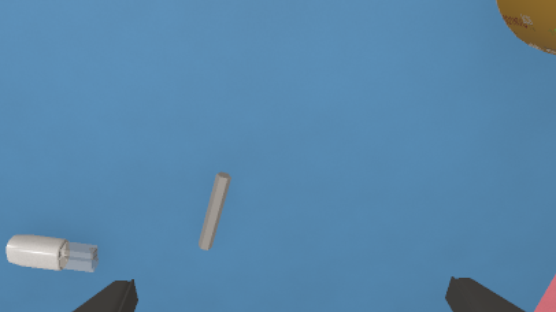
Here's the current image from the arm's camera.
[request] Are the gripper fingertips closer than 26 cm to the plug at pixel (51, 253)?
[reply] yes
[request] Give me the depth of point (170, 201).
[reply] 18.2 cm
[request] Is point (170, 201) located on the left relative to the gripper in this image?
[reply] yes
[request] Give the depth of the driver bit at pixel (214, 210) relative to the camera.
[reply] 17.7 cm
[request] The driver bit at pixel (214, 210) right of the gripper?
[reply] no
